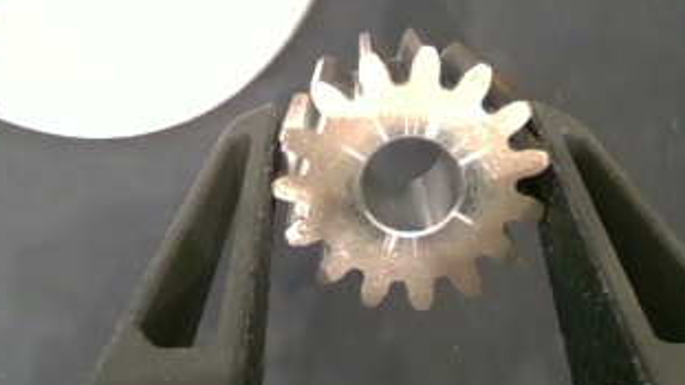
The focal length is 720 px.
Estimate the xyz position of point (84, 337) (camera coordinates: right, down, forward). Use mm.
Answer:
(-79, 44, 220)

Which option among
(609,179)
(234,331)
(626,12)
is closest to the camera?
(234,331)

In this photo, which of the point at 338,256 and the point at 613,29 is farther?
the point at 613,29

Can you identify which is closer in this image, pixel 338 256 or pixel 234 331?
pixel 234 331

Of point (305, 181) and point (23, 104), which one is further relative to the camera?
point (23, 104)

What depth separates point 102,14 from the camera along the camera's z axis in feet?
0.61

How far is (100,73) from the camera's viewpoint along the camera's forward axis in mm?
192

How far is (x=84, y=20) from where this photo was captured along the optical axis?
0.617ft

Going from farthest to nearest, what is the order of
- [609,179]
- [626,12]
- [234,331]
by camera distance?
1. [626,12]
2. [609,179]
3. [234,331]

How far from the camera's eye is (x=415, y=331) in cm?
21.2

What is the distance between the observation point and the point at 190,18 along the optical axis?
0.19 m

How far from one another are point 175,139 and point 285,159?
0.323ft

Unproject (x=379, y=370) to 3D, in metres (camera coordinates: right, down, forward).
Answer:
(0.011, 0.053, 0.216)

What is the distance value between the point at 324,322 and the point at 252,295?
5.21 inches

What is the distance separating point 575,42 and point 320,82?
0.11 meters

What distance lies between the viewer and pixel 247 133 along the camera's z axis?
107 millimetres

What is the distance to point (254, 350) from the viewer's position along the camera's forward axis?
0.08m

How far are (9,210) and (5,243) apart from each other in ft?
0.04

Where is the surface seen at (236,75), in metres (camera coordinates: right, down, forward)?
(-0.028, -0.031, 0.189)

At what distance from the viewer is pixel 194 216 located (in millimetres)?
93

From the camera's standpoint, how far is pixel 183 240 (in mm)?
90

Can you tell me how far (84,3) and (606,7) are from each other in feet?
0.45
